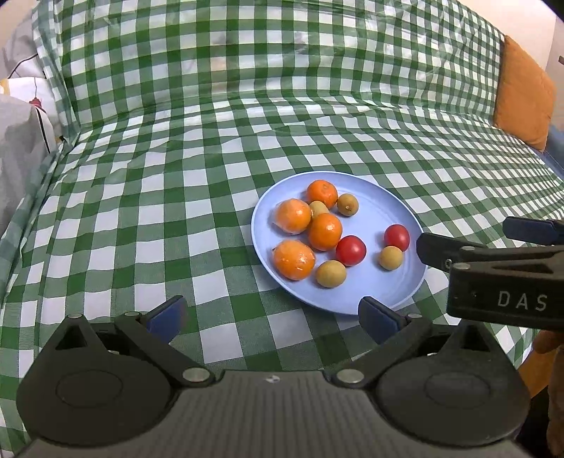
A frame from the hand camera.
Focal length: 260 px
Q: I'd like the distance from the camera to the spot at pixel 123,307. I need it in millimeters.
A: I'd estimate 211mm.
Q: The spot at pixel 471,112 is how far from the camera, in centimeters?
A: I'd say 66.6cm.
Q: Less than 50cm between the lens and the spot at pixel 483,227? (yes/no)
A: yes
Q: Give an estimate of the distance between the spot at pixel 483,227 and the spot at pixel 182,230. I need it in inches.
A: It's about 17.4in.
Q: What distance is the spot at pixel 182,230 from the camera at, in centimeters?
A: It's roughly 28.4cm from the lens.
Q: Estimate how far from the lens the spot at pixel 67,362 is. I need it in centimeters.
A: 5.0cm or so.
